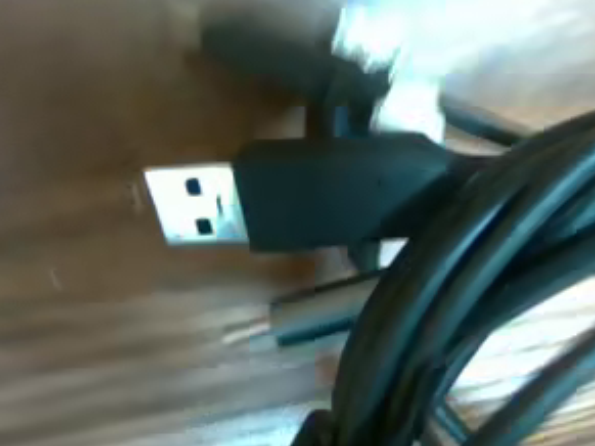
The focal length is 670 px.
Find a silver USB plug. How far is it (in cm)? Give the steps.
Location: (213, 221)
Edge pixels: (192, 167), (198, 245)
Span in pixels = sqrt((198 - 192)^2 + (245 - 167)^2) = 78 px
True span: about 1.3 cm
Distance = focal length * true span / span in pixels = 670 * 1.3 / 78 = 11.2 cm
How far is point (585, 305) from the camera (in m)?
0.13
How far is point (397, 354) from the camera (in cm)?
8.3
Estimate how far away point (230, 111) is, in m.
0.11
